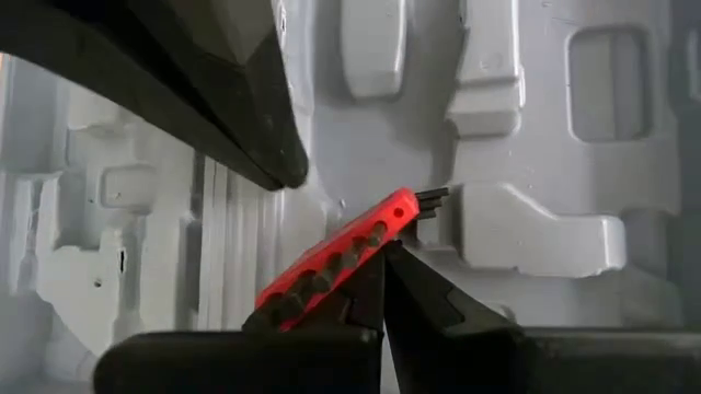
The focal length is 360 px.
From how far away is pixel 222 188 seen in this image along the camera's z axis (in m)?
0.126

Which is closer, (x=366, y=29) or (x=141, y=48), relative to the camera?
(x=141, y=48)

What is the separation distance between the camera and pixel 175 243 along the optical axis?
13.1 cm

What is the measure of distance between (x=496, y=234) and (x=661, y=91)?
68mm

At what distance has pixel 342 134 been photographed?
0.132 metres

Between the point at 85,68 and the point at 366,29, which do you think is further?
the point at 366,29

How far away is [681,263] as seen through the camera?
0.099 meters

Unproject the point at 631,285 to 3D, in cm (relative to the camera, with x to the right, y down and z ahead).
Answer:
(8.1, 2.5, 10.2)

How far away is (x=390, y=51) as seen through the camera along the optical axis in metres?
0.117

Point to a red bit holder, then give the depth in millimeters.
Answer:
[333,268], 84 millimeters

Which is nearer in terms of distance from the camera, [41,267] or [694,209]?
[694,209]

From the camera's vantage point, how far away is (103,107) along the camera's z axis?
14.8 cm

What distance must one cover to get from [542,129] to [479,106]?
0.084ft

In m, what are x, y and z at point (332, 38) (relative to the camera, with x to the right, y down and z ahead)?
(-0.007, -0.062, 0.137)

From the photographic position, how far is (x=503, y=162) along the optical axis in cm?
11.6

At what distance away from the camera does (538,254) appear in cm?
9.5

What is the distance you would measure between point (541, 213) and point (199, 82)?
91 millimetres
